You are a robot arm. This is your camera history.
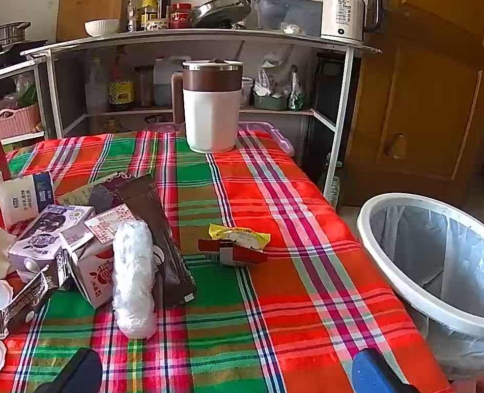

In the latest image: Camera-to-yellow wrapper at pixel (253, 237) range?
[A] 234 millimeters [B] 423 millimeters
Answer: [A] 234 millimeters
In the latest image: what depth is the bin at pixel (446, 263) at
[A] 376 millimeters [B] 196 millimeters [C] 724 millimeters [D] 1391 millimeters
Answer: [A] 376 millimeters
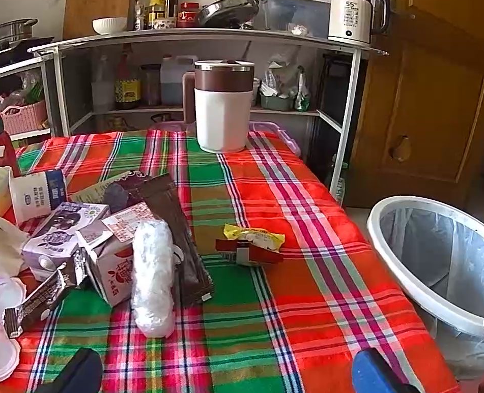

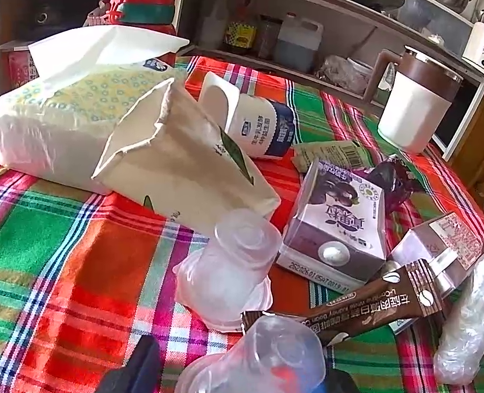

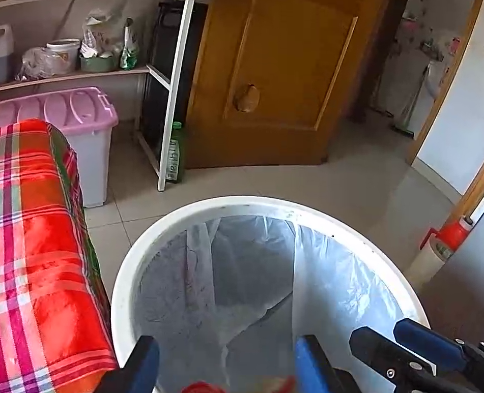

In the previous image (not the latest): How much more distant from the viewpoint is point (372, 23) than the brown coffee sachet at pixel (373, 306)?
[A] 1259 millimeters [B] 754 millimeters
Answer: [B] 754 millimeters
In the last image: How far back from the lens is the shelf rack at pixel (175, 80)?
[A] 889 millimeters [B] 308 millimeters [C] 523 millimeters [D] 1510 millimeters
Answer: [A] 889 millimeters
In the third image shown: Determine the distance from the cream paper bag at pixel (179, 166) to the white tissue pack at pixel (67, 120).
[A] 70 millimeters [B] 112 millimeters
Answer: [A] 70 millimeters
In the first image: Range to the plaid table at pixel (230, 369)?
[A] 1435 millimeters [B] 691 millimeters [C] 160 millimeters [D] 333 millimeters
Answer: [C] 160 millimeters
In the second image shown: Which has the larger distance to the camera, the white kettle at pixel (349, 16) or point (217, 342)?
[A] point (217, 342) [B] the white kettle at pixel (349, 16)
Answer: [B] the white kettle at pixel (349, 16)
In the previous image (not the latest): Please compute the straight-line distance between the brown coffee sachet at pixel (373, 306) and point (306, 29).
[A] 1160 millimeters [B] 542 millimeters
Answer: [A] 1160 millimeters
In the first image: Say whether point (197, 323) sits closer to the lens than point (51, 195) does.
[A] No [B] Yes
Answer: [B] Yes
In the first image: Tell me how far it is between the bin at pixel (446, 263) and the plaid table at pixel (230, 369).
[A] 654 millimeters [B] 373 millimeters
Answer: [B] 373 millimeters
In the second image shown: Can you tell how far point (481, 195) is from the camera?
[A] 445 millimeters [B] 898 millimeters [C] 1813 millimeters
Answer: [C] 1813 millimeters
